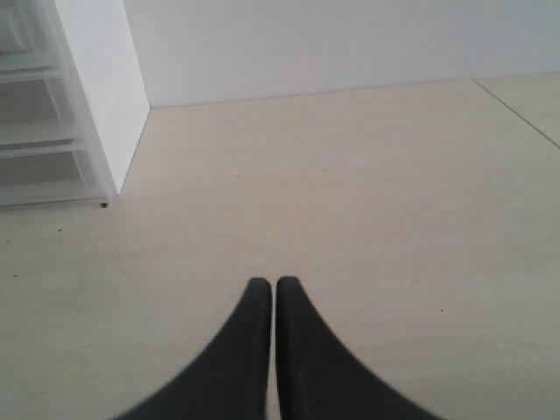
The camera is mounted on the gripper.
Q1. Between point (216, 328) and point (444, 401), which is further from where the shot was taken?
A1. point (216, 328)

Q2. How much distance separates the camera from point (381, 20)? Round it.
A2. 24 inches

Q3. Report the depth difference of point (466, 77) with respect to point (483, 159). Round it.
A3. 7 inches

Q4. Point (410, 72) and point (108, 265): which of them is farther from the lens?
A4. point (410, 72)

Q5. What distance is there between point (466, 77) and point (216, 328)? Round it.
A5. 22 inches

Q6. Distance between point (483, 159) and point (108, 265) please
Round it.
A6. 16 inches

